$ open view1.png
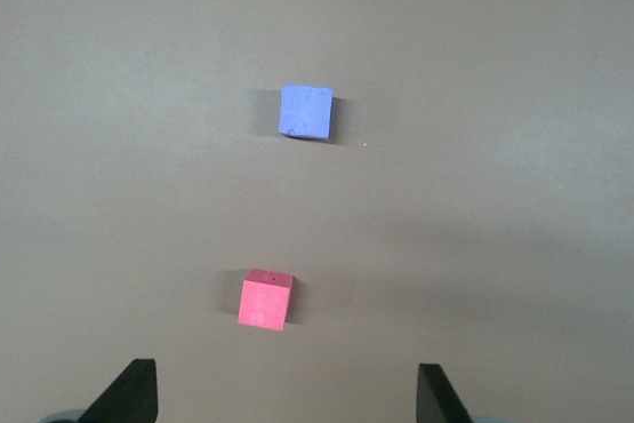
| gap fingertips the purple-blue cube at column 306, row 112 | 41.9 centimetres |
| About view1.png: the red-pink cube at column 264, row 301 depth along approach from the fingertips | 40.0 centimetres |
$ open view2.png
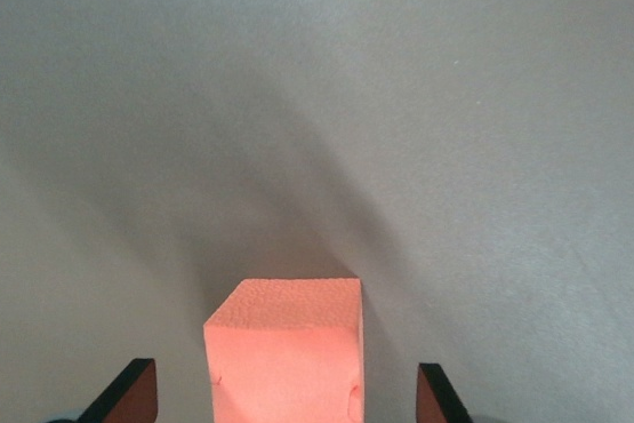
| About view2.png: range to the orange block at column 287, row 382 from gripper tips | 0.8 centimetres |
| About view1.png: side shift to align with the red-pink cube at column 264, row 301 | left by 5.6 centimetres |
